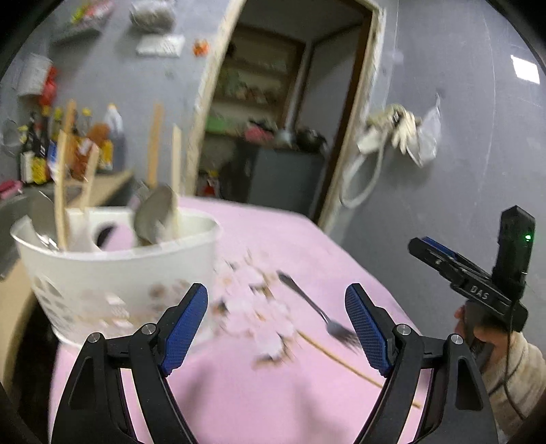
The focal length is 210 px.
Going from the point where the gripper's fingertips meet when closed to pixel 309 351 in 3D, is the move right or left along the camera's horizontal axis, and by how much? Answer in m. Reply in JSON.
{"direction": "right", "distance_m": 0.041}

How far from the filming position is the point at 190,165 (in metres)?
0.735

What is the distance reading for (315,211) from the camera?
3.904 ft

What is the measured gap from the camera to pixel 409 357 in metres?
0.052

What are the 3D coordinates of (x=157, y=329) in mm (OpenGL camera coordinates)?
(-46, -39, -67)

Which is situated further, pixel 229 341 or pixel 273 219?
pixel 273 219

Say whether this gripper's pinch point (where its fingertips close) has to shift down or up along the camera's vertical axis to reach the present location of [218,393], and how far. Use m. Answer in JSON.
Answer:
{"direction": "down", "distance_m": 0.109}

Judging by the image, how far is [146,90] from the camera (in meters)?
0.519

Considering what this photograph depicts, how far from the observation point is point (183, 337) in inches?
2.96

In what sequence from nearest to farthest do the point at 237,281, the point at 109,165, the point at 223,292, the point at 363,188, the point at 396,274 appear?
the point at 223,292 < the point at 237,281 < the point at 109,165 < the point at 396,274 < the point at 363,188

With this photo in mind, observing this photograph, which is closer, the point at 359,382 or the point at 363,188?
the point at 359,382

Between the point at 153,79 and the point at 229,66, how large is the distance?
146.6 cm

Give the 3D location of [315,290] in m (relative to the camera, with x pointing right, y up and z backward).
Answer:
(0.065, -0.093, -0.313)

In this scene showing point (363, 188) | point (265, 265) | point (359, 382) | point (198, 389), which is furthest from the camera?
point (363, 188)

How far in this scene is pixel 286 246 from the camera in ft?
1.369

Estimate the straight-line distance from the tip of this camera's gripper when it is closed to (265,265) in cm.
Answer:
21.3

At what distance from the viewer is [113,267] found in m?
0.094

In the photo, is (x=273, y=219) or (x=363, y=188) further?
(x=363, y=188)

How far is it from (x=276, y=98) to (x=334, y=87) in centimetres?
81.4

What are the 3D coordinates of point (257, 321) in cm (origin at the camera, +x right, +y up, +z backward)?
(-2.0, -10.7, -23.0)

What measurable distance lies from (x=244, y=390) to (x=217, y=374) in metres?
0.030

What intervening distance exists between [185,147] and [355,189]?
835 mm

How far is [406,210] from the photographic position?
2.503 ft

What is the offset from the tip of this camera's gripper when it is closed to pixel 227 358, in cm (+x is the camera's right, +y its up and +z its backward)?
(-4.6, -9.2, -4.6)

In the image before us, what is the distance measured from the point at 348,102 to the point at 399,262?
832 mm

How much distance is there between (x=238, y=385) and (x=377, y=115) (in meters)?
1.054

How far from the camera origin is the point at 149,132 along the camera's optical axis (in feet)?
1.982
